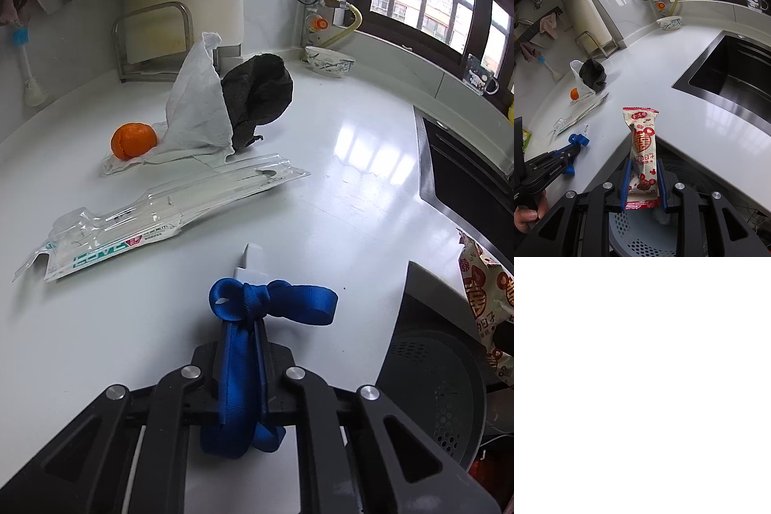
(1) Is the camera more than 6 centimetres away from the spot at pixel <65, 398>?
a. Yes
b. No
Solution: a. Yes
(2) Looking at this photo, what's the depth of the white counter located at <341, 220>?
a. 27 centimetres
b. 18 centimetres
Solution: b. 18 centimetres
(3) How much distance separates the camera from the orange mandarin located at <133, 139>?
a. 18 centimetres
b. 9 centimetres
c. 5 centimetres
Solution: a. 18 centimetres
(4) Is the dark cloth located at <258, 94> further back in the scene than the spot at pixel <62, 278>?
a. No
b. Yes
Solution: b. Yes
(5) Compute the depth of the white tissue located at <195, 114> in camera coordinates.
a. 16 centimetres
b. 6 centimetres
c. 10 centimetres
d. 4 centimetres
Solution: a. 16 centimetres
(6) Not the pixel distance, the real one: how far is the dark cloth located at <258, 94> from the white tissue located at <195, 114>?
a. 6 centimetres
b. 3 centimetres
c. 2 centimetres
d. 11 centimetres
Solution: a. 6 centimetres
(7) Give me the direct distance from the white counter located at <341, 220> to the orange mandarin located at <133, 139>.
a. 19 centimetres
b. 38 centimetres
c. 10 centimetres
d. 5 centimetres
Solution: a. 19 centimetres
